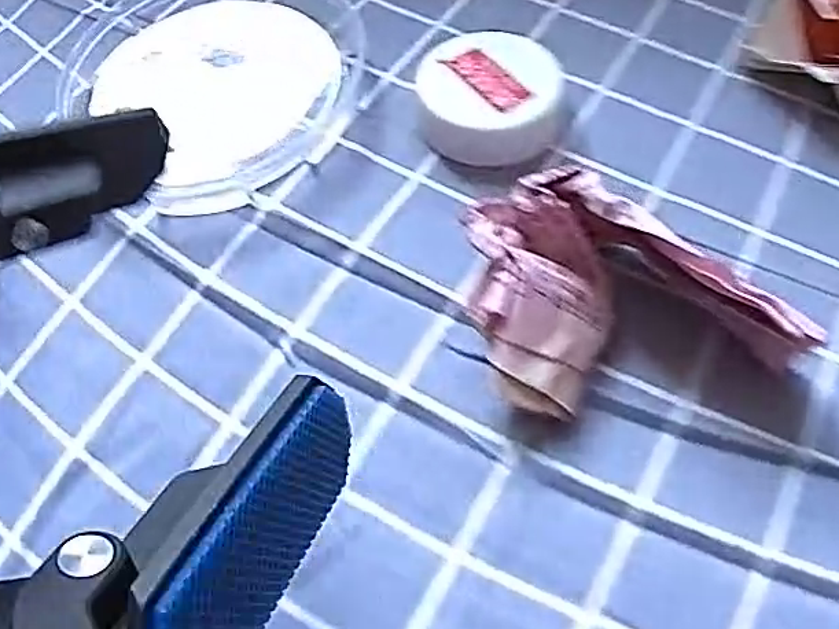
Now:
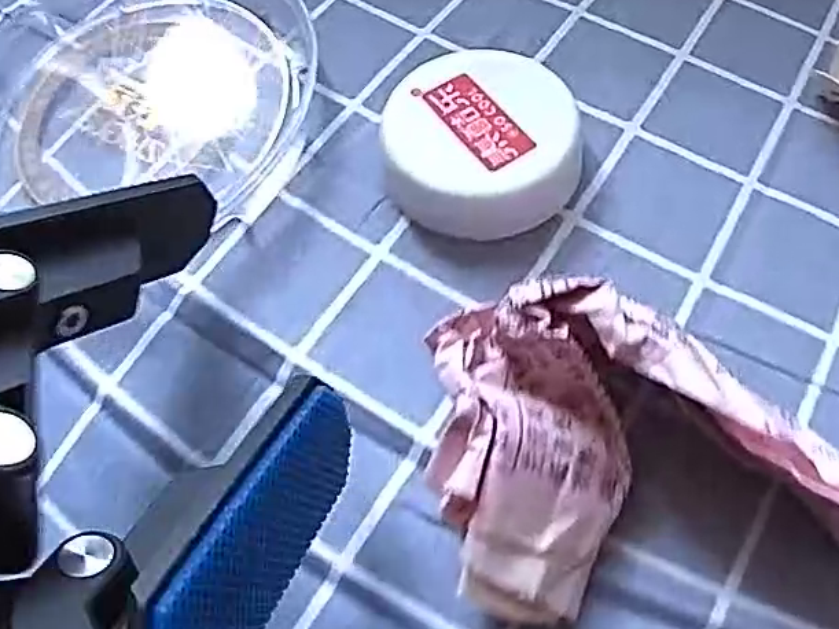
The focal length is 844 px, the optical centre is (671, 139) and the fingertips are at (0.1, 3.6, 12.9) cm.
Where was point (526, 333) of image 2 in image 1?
[536, 207]
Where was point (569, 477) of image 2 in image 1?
[569, 306]
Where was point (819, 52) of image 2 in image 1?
[743, 33]
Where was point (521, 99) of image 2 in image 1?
[519, 64]
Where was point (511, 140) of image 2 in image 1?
[514, 91]
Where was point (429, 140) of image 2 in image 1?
[453, 93]
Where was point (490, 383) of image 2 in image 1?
[509, 244]
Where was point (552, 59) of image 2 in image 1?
[540, 39]
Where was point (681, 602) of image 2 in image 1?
[650, 408]
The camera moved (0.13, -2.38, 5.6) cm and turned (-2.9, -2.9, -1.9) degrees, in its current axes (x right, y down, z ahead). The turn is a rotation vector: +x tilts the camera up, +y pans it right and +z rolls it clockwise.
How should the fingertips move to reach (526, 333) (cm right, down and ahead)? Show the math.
Same point in image 1: (536, 207)
Lens distortion: small
Corrected for the turn = (536, 207) rotated by (2.9, 2.9, 1.9) degrees = (578, 160)
Disparity in y = 160 - 333 = -173 px
Pixels from centre = 160 - 139 = 21 px
Depth = (focal length × move down - pixels from centre × move ahead) / disparity = (844 × (-2.38) - 21 × 5.6) / (-173) = (-2008.72 - 117.6) / (-173) = -2126.32 / (-173) = 12.3 cm
Right of the camera = (x - centre x) × depth / focal length = (526 - 671) × 12.3 / 844 = -2.1 cm
Down from the camera = (y - centre y) × depth / focal length = (333 - 139) × 12.3 / 844 = 2.8 cm
Offset = (right, down, depth) - fingertips = (-2.1, 2.8, 12.3) - (0.1, 3.6, 12.9) = (-2.2, -0.8, -0.6) cm
Between the fingers? maybe
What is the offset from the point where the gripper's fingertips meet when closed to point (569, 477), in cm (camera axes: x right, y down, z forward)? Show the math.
Same point in image 1: (569, 306)
Lens distortion: too large to triangulate
Depth ≈ 11.2 cm
Right of the camera ≈ -1.4 cm
Down from the camera ≈ 4.8 cm
Offset = (right, down, depth) - fingertips = (-1.4, 4.8, 11.2) - (0.1, 3.6, 12.9) = (-1.5, 1.2, -1.7) cm
Between the fingers? yes
